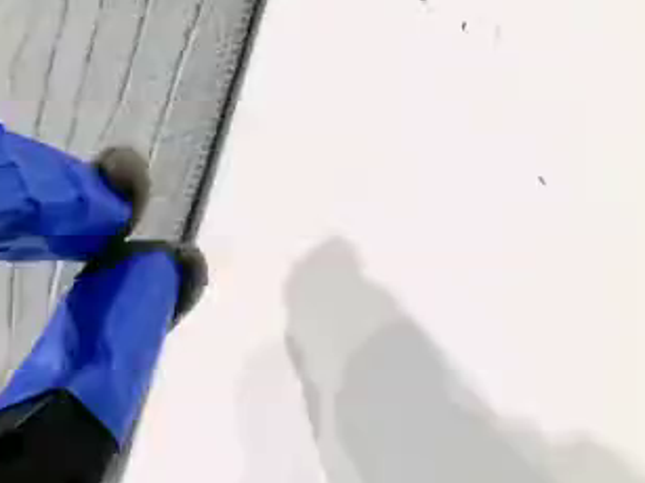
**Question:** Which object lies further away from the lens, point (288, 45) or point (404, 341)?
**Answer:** point (288, 45)

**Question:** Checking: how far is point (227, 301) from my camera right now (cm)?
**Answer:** 17.5

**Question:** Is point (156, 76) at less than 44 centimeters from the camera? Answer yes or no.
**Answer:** yes

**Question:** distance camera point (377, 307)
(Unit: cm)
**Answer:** 14.1

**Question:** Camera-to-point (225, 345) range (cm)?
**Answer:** 17.4

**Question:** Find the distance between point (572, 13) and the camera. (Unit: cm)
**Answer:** 11.7

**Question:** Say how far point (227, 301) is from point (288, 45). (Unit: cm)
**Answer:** 4.8

